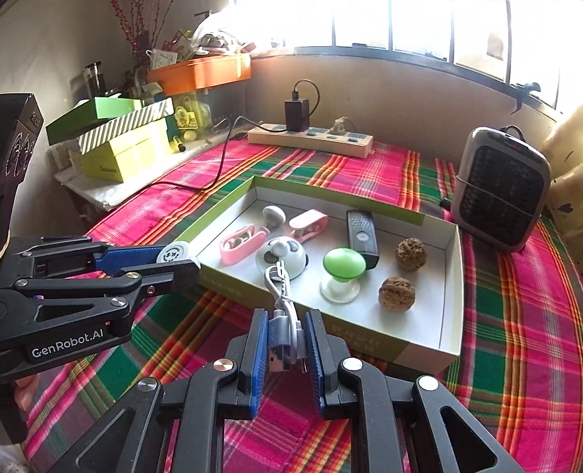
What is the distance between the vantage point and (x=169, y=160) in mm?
484

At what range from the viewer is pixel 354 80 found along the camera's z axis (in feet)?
1.60

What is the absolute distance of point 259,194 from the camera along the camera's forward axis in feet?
1.01

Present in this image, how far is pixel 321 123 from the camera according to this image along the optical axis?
0.59m

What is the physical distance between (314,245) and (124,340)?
0.19 meters

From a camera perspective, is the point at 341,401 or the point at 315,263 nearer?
the point at 341,401

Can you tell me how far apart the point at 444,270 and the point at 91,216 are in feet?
3.60

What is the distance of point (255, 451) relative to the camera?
0.357ft

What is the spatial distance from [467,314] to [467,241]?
110mm

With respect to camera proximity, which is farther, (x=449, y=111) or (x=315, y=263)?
(x=449, y=111)

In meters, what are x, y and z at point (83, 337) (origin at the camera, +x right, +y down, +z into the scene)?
(-0.078, 0.036, 0.064)

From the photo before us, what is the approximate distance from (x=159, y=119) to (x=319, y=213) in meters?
0.44

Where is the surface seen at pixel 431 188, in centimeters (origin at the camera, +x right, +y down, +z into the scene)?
(22.0, -7.9, 34.7)

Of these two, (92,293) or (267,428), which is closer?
(92,293)

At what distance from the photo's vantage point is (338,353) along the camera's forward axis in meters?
0.08

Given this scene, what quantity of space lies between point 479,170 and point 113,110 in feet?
1.92

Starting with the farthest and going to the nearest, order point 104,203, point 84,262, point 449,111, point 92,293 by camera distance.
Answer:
point 449,111, point 104,203, point 84,262, point 92,293

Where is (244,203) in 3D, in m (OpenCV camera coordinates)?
(-0.055, -0.039, 0.293)

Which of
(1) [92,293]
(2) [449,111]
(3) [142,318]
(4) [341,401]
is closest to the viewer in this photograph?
(4) [341,401]

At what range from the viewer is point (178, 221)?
11.60 inches

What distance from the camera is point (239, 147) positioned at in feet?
1.63

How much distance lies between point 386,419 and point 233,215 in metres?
0.26

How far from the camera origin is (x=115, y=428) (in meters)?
0.04
